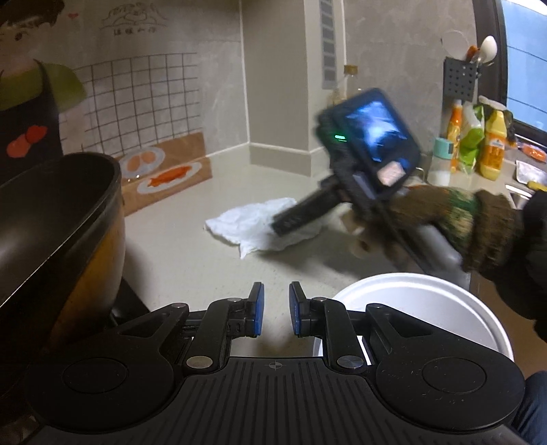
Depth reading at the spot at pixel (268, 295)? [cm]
27.9
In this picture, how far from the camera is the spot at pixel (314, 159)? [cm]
58.3
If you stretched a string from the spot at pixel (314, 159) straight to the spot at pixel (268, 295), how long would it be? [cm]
39.7
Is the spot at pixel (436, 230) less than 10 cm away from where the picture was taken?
no
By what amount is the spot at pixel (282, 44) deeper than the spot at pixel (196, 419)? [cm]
43.9
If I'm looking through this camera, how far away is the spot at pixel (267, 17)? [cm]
46.1
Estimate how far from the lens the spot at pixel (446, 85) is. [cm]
45.3
